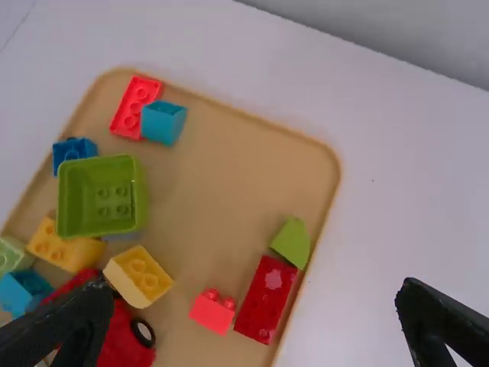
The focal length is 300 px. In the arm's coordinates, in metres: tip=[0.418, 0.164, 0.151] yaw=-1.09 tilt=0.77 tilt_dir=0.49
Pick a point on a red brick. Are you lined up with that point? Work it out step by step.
Red brick: pixel (266, 300)
Going straight down, the gripper lands at: (254, 287)
Gap right in the image ≈ 0.009 m
Gap up in the image ≈ -0.010 m
Image right, in the arm's axes = (cos(yaw), sin(yaw)) = (cos(-1.09), sin(-1.09)) = (0.462, -0.887)
Image up, in the arm's axes = (-sin(yaw), cos(yaw)) = (0.887, 0.462)
Move = gap right · image right + gap up · image up = 0.009 · (0.462, -0.887) + (-0.010) · (0.887, 0.462) = (-0.005, -0.013) m
Goal = tip + move = (0.418, 0.164) + (-0.005, -0.013) = (0.413, 0.151) m
Length of the move = √((-0.005)² + (-0.013)²) = 0.014 m
Lined up (within 0.02 m)? 0.014 < 0.02, so yes
